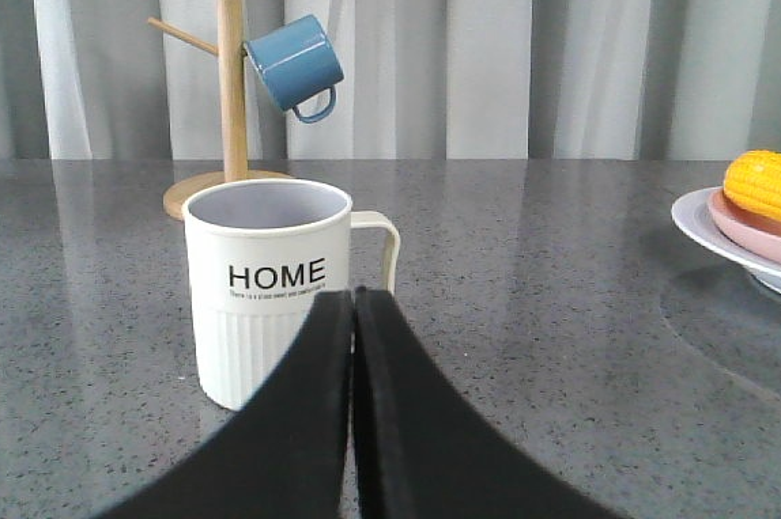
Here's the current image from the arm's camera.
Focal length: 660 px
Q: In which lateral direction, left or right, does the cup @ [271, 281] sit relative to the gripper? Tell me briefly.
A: Confirmed: left.
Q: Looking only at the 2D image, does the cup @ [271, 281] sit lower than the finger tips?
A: No.
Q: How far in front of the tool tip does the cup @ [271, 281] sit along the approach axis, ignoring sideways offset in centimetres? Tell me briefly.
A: About 16.1 centimeters along the axis.
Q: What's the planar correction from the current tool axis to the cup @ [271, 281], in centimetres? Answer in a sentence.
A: Shift 3.8 centimeters to the left and 7.5 centimeters down.
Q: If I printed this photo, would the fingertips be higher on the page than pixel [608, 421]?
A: Yes.
